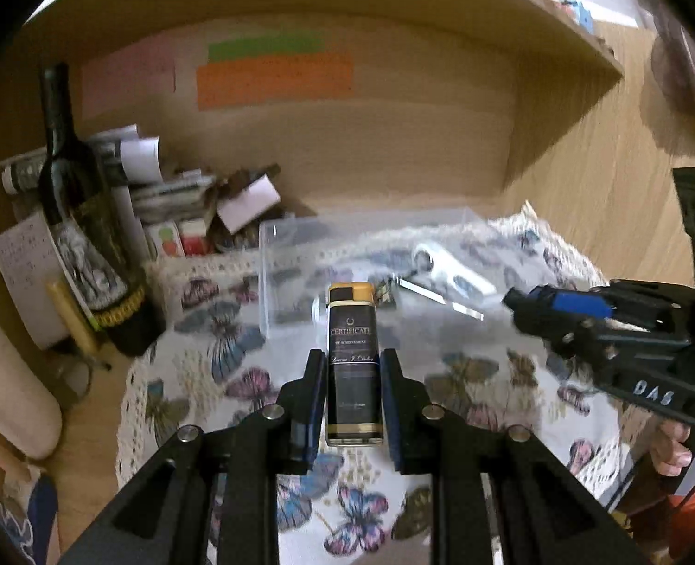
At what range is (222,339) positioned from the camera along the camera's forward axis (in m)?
0.246

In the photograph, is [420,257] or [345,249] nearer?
[420,257]

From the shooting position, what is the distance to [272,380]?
0.714 feet

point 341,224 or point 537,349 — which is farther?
point 341,224

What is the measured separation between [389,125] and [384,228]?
159 mm

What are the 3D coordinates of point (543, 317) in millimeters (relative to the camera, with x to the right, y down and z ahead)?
(107, 19, 129)

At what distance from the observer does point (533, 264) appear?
1.225 feet

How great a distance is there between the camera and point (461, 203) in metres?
0.489

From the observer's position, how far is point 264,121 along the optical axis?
31.7 cm

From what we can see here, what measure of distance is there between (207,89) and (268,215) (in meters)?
0.192

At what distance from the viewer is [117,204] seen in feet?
0.632

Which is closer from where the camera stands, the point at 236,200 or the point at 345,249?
the point at 236,200

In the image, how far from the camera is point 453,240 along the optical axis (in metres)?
0.412

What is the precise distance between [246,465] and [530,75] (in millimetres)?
603

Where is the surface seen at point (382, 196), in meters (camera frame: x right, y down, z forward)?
(0.056, -0.137, 0.438)

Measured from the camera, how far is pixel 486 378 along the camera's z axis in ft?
0.728

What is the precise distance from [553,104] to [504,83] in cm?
9.6
